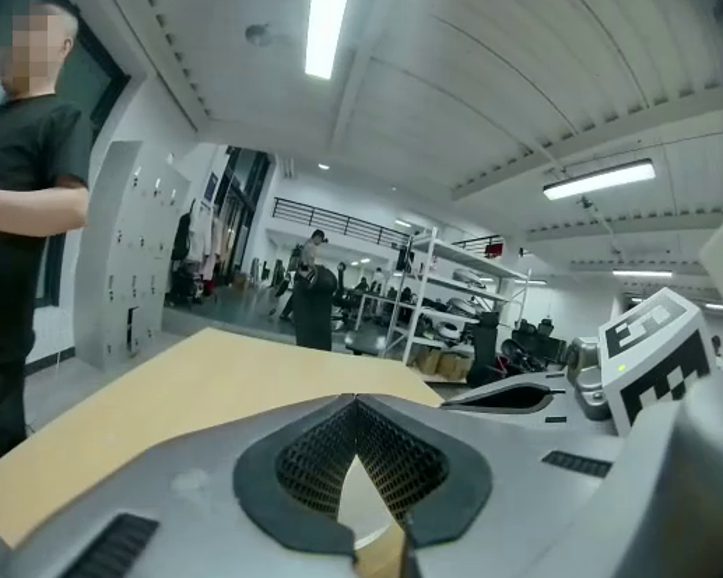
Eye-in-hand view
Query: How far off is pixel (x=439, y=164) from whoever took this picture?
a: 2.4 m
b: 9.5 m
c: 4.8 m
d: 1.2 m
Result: a
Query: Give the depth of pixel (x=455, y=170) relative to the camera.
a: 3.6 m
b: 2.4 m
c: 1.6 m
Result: b
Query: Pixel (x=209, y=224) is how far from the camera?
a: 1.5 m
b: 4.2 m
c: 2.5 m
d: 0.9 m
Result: c
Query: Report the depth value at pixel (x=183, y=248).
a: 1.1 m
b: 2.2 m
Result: b
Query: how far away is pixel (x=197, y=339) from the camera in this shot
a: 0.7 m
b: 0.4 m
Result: a
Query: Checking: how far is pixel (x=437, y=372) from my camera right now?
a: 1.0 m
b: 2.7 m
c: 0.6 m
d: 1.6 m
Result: b
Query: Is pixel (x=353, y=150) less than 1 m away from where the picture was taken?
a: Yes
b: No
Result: b
